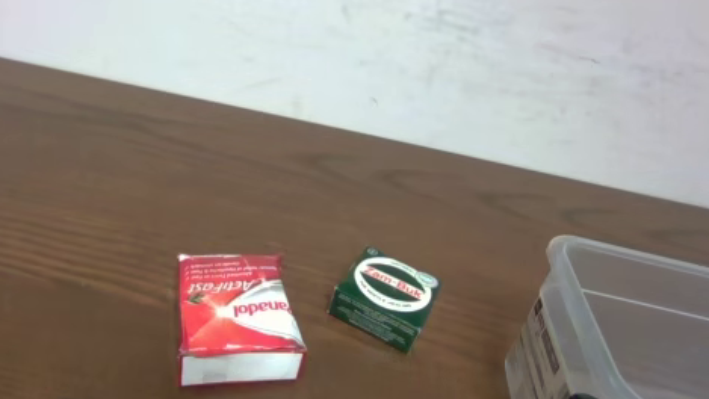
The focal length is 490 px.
the red packet grip opening ... 6.3 centimeters
